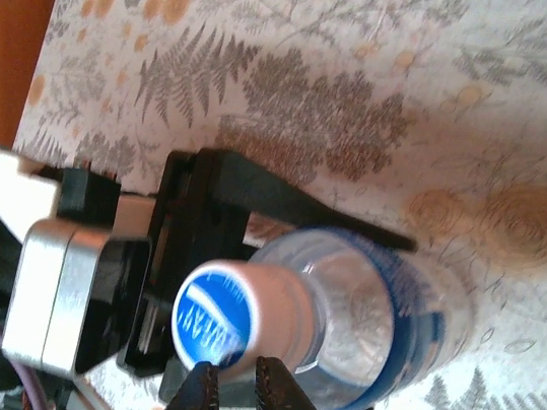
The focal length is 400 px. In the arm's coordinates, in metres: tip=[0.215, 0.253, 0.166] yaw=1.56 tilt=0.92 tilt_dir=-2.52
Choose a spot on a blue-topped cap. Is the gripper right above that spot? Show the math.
Blue-topped cap: at (212, 325)
Where the gripper would land: (237, 379)
Gap right in the image ≈ -0.002 m
Gap up in the image ≈ 0.013 m
Image right, in the arm's axes = (cos(yaw), sin(yaw)) = (cos(1.56), sin(1.56)) = (0.011, 1.000)
Image up, in the arm's axes = (-sin(yaw), cos(yaw)) = (-1.000, 0.011)
Move = gap right · image right + gap up · image up = -0.002 · (0.011, 1.000) + 0.013 · (-1.000, 0.011) = (-0.013, -0.002) m
New position = tip + move = (0.215, 0.253) + (-0.013, -0.002) = (0.202, 0.251) m
Distance to move = √((-0.013)² + (-0.002)²) = 0.013 m
Lined up (within 0.02 m)? 0.013 < 0.02, so yes
